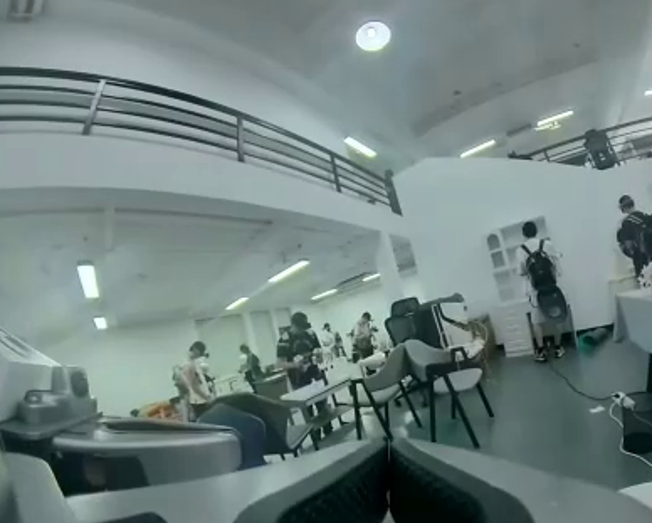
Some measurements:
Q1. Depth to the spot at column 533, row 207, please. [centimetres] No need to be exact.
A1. Around 331 cm.

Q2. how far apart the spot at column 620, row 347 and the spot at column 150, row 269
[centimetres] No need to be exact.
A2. Straight line: 684 cm.

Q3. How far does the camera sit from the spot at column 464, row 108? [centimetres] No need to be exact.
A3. About 626 cm from the camera.

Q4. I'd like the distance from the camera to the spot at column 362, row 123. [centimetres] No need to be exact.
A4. 648 cm or so.

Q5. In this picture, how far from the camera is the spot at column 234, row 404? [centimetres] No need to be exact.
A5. Looks like 126 cm.

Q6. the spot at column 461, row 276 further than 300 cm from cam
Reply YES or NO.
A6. YES.

